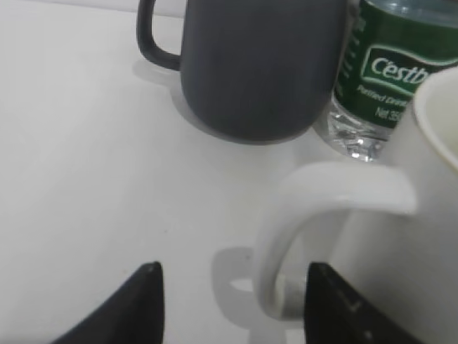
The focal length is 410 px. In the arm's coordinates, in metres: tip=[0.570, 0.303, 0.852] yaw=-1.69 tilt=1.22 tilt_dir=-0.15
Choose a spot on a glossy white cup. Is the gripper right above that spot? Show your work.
Glossy white cup: at (426, 246)
Where the gripper would land: (223, 342)
Offset right in the image ≈ 0.039 m
Offset up in the image ≈ -0.009 m (measured parallel to the ground, though from here the point appears above the landing spot)
Image right, in the arm's axes = (cos(yaw), sin(yaw)) = (cos(-1.69), sin(-1.69)) = (-0.119, -0.993)
Image up, in the arm's axes = (-sin(yaw), cos(yaw)) = (0.993, -0.119)
Move = offset right × image right + offset up × image up = 0.039 × (-0.119, -0.993) + (-0.009) × (0.993, -0.119) = (-0.014, -0.038) m
Target = tip + move = (0.570, 0.303) + (-0.014, -0.038) = (0.556, 0.265) m
Distance to move = √((-0.014)² + (-0.038)²) = 0.040 m
Lined up (within 0.02 m)? 0.040 ≥ 0.02, so no
